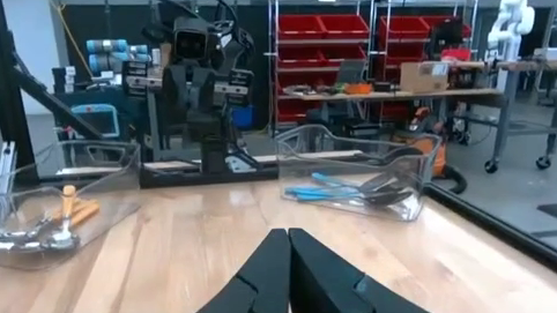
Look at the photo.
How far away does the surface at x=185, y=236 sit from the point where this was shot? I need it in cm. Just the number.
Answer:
52
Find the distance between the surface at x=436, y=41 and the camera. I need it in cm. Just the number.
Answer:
491
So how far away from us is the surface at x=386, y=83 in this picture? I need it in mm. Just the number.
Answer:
3590
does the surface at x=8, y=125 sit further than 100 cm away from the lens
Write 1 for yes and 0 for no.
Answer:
0
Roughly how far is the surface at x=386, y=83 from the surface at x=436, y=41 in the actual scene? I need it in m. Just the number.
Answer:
1.81
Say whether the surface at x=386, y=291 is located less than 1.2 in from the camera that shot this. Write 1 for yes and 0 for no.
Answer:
0
